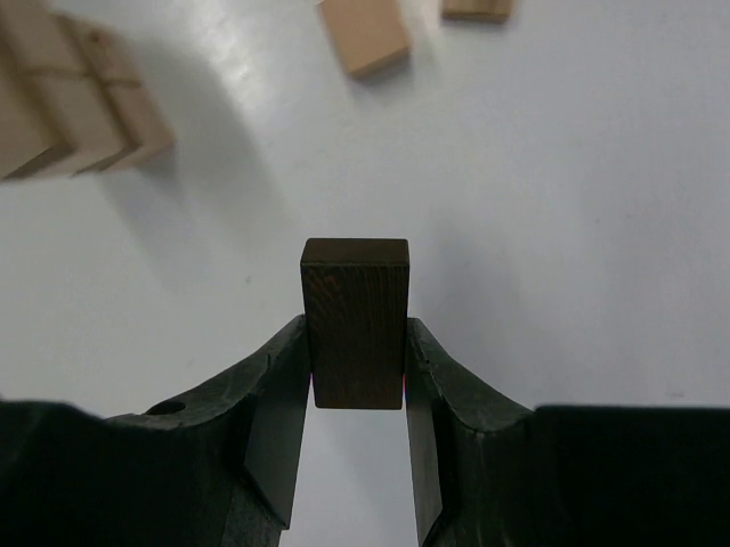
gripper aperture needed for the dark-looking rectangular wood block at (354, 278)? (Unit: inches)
1.1 in or so.
